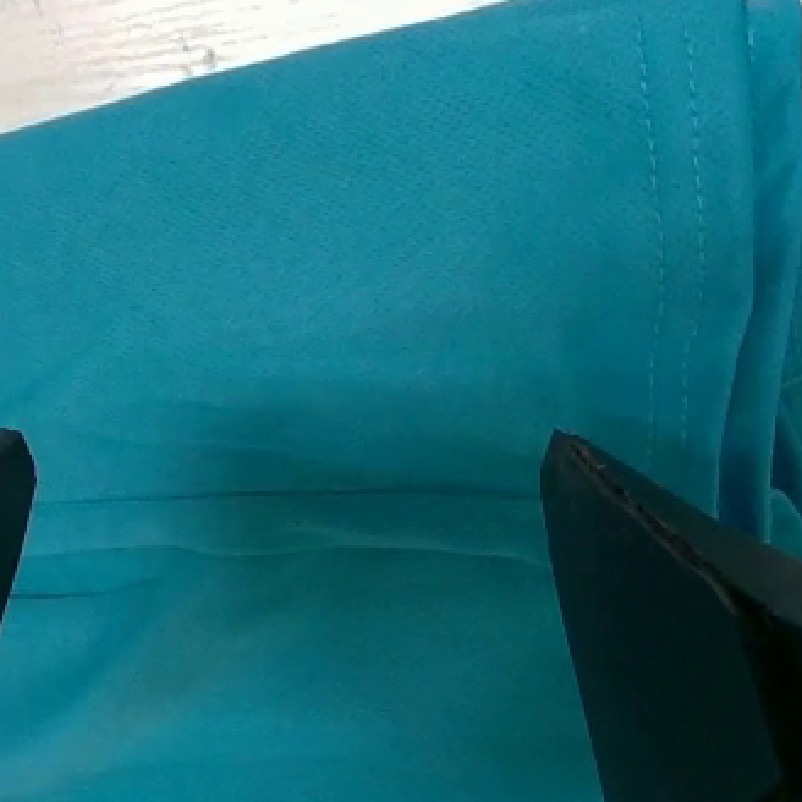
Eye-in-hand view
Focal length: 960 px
* **gripper lateral delta to the teal t-shirt near column 275, row 389:** Left: 5 millimetres
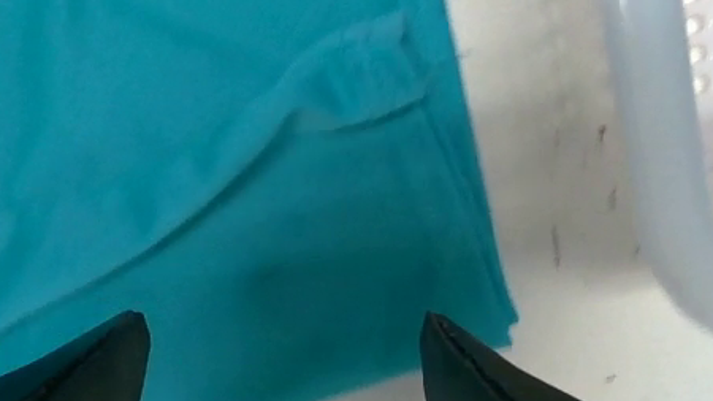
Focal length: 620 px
* **gripper lateral delta to the basket near column 658, row 110:** Right: 69 millimetres
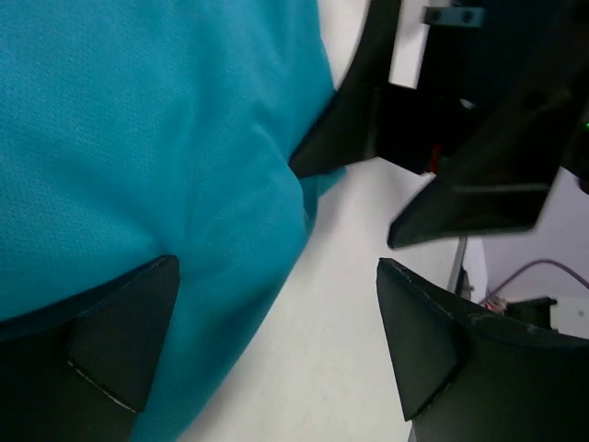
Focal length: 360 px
* **gripper lateral delta to the teal t-shirt near column 137, row 138:** Left: 49 millimetres
